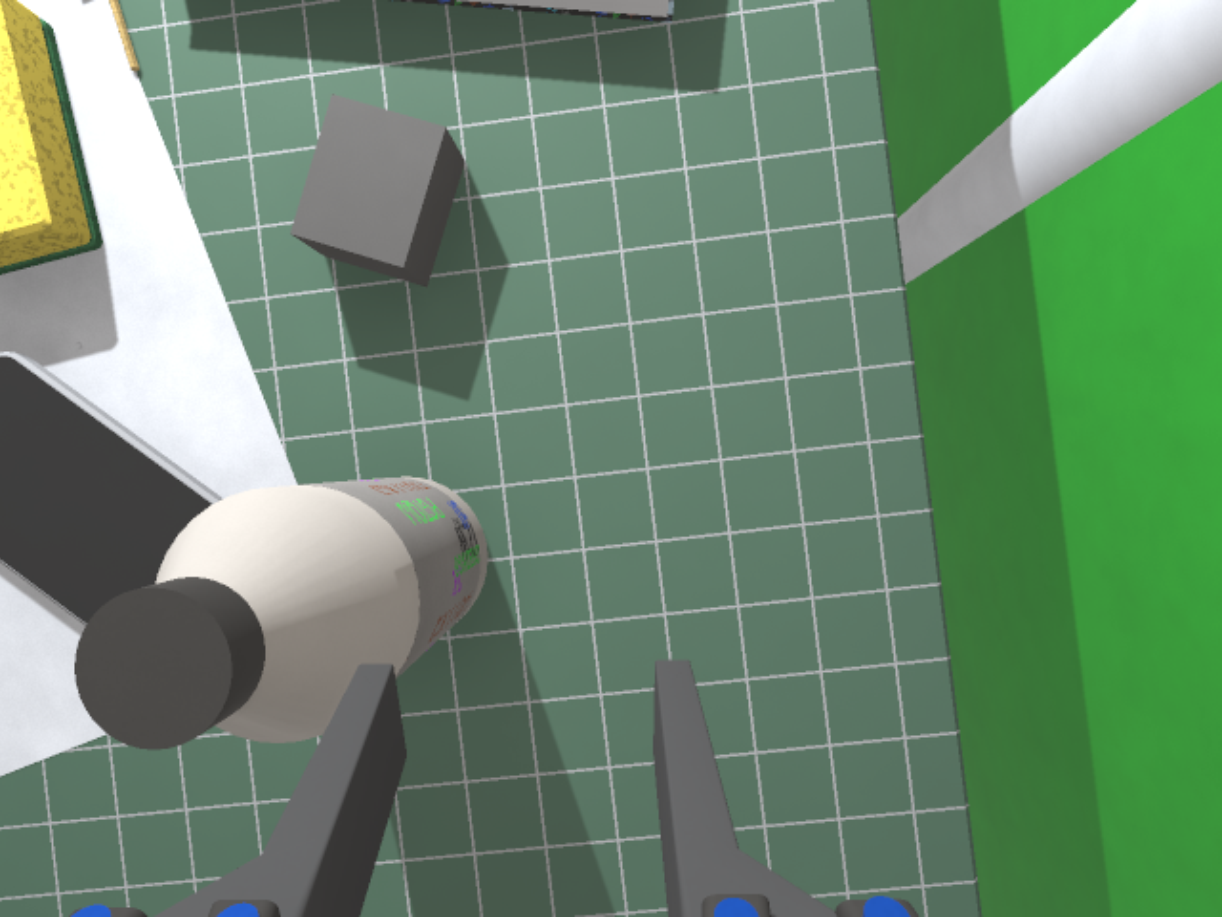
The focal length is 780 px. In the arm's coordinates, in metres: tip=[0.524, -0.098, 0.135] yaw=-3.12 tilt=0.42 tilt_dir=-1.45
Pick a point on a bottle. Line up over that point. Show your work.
Bottle: at (281, 610)
Spot straight below the gripper: (590, 561)
Offset right in the image ≈ -0.058 m
Offset up in the image ≈ 0.008 m, ignoring height (the point only appears below the landing spot because of the viewpoint)
Image right, in the arm's axes = (cos(yaw), sin(yaw)) = (cos(-3.12), sin(-3.12)) = (-1.000, -0.022)
Image up, in the arm's axes = (-sin(yaw), cos(yaw)) = (0.022, -1.000)
Move = offset right × image right + offset up × image up = -0.058 × (-1.000, -0.022) + 0.008 × (0.022, -1.000) = (0.058, -0.007) m
New position = tip + move = (0.524, -0.098) + (0.058, -0.007) = (0.582, -0.105) m
Distance to move = √(0.058² + (-0.007)²) = 0.058 m
Lined up before the move (within 0.02 m)? 0.058 ≥ 0.02, so no
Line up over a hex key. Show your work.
Hex key: at (125, 35)
Spot straight below the gripper: (590, 561)
Offset right in the image ≈ -0.183 m
Offset up in the image ≈ 0.210 m
Image right, in the arm's axes = (cos(yaw), sin(yaw)) = (cos(-3.12), sin(-3.12)) = (-1.000, -0.022)
Image up, in the arm's axes = (-sin(yaw), cos(yaw)) = (0.022, -1.000)
Move = offset right × image right + offset up × image up = -0.183 × (-1.000, -0.022) + 0.210 × (0.022, -1.000) = (0.188, -0.206) m
New position = tip + move = (0.524, -0.098) + (0.188, -0.206) = (0.712, -0.304) m
Distance to move = √(0.188² + (-0.206)²) = 0.279 m
Lined up before the move (within 0.02 m)? 0.279 ≥ 0.02, so no
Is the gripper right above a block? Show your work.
Block: at (379, 190)
Spot straight below the gripper: (590, 561)
Offset right in the image ≈ -0.071 m
Offset up in the image ≈ 0.136 m
Image right, in the arm's axes = (cos(yaw), sin(yaw)) = (cos(-3.12), sin(-3.12)) = (-1.000, -0.022)
Image up, in the arm's axes = (-sin(yaw), cos(yaw)) = (0.022, -1.000)
Move = offset right × image right + offset up × image up = -0.071 × (-1.000, -0.022) + 0.136 × (0.022, -1.000) = (0.074, -0.134) m
New position = tip + move = (0.524, -0.098) + (0.074, -0.134) = (0.598, -0.232) m
Distance to move = √(0.074² + (-0.134)²) = 0.153 m
Lined up (within 0.02 m)? 0.153 ≥ 0.02, so no
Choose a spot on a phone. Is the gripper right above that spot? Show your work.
Phone: at (56, 488)
Spot straight below the gripper: (590, 561)
Offset right in the image ≈ -0.208 m
Offset up in the image ≈ 0.031 m
Image right, in the arm's axes = (cos(yaw), sin(yaw)) = (cos(-3.12), sin(-3.12)) = (-1.000, -0.022)
Image up, in the arm's axes = (-sin(yaw), cos(yaw)) = (0.022, -1.000)
Move = offset right × image right + offset up × image up = -0.208 × (-1.000, -0.022) + 0.031 × (0.022, -1.000) = (0.209, -0.026) m
New position = tip + move = (0.524, -0.098) + (0.209, -0.026) = (0.733, -0.124) m
Distance to move = √(0.209² + (-0.026)²) = 0.211 m
Lined up (within 0.02 m)? 0.211 ≥ 0.02, so no
